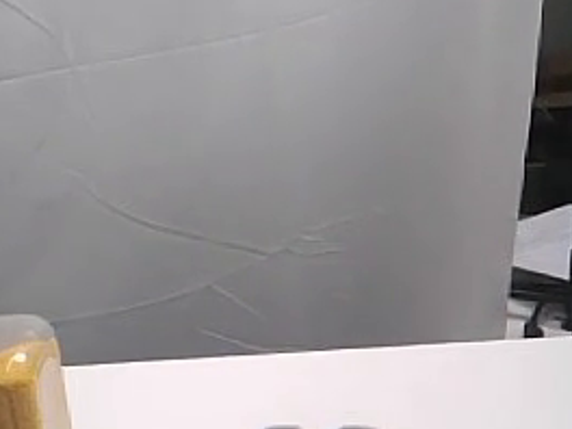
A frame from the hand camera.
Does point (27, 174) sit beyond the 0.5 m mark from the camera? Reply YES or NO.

YES

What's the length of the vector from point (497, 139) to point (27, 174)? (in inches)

18.5 in

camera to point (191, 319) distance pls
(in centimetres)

113.2 cm

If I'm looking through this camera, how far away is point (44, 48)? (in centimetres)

103.9 cm

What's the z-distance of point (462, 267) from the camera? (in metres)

1.104 m

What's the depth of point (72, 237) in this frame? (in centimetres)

110.3 cm

